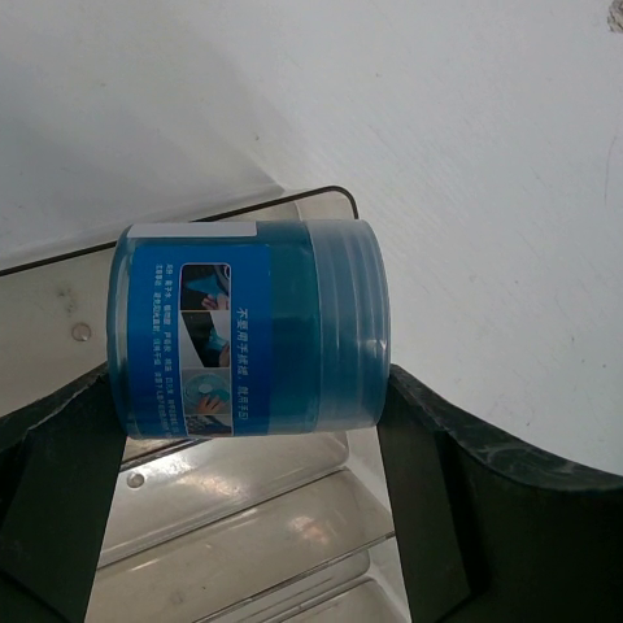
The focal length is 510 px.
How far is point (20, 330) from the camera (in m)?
0.223
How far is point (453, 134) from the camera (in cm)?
26.7
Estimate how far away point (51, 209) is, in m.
0.216
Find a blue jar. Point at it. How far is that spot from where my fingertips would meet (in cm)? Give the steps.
Where the fingertips would meet: at (253, 373), depth ≈ 14.9 cm
Blue jar: at (248, 327), depth ≈ 12.1 cm
Forward = object depth − fingertip depth = 12.1 − 14.9 = -2.8 cm
Right of the fingertips ≈ 0.0 cm
Down from the fingertips ≈ -1.4 cm
Straight-line distance = √(forward² + right² + down²) = √((-2.8)² + 0.0² + (-1.4)²) = 3.1 cm
